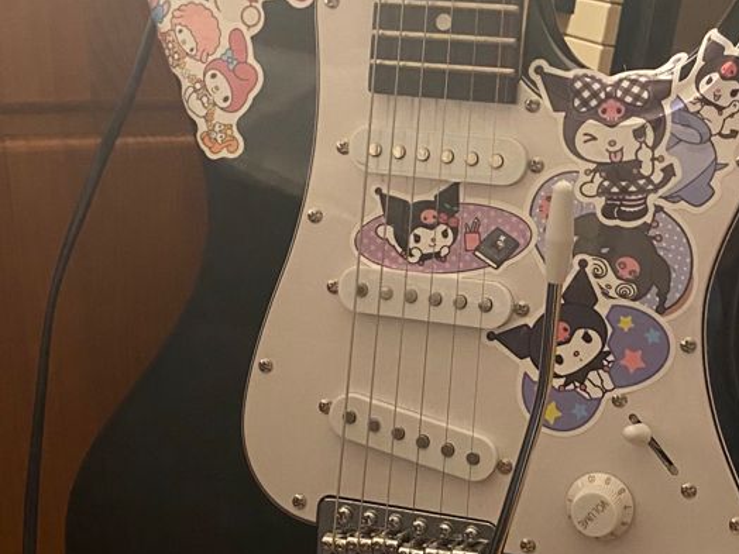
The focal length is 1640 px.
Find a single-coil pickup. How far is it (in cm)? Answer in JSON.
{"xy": [439, 152], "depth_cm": 64.9}
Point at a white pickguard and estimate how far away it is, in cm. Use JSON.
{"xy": [495, 379], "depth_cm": 65.6}
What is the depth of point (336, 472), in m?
0.677
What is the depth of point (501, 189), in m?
0.643
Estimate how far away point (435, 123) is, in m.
0.649
